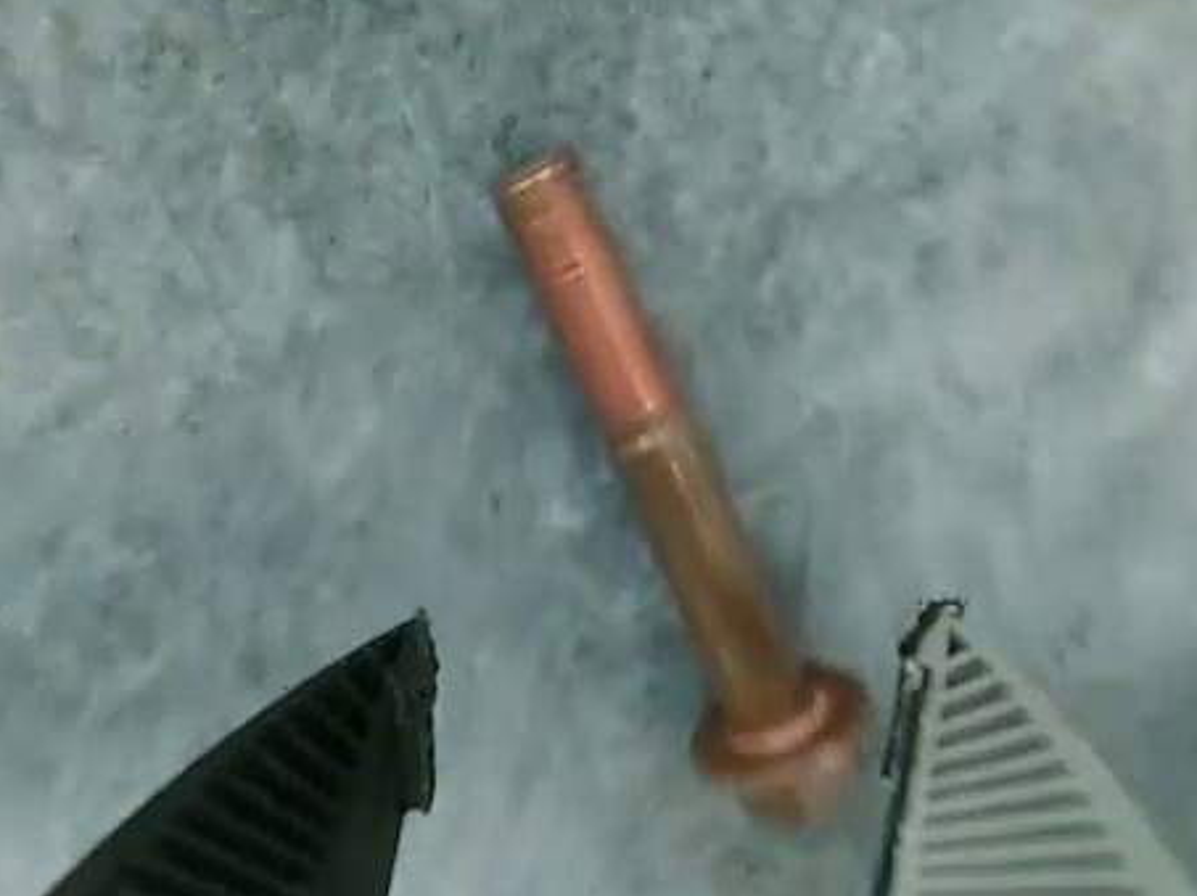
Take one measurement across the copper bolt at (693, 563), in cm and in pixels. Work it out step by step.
Real span ~ 7.7 cm
Endpoints: (497, 197), (822, 802)
Span in pixels = sqrt((822 - 497)**2 + (802 - 197)**2) = 687 px
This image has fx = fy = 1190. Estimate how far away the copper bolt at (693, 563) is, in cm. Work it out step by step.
Distance from the camera = focal length * real span / span in pixels = 1190 * 7.7 / 687 = 13.3 cm
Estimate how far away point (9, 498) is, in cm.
14.2
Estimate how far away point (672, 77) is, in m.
0.123
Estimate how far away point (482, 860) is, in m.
0.155
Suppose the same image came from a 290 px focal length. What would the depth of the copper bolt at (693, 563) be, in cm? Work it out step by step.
Distance from the camera = focal length * real span / span in pixels = 290 * 7.7 / 687 = 3.3 cm
